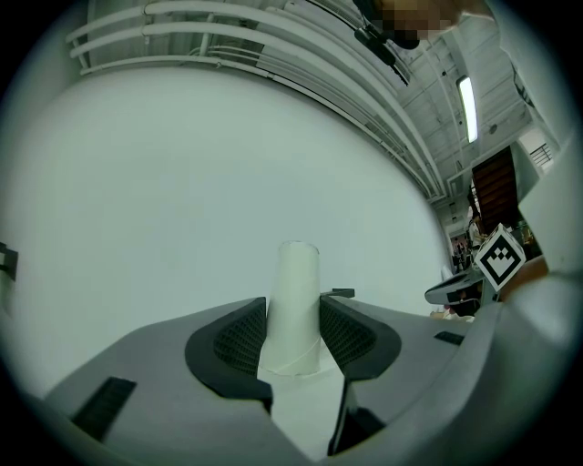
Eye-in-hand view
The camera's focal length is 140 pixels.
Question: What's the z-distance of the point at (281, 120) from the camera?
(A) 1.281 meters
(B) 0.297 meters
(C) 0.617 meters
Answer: C

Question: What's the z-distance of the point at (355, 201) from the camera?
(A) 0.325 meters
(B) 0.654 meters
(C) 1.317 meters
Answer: B

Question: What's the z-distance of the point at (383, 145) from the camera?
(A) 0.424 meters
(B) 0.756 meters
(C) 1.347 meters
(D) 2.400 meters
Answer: C

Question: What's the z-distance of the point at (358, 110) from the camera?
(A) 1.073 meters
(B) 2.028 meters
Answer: A

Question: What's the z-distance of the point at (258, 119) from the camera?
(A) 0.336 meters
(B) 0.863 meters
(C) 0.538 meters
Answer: C

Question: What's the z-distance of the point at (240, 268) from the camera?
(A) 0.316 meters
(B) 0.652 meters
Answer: A

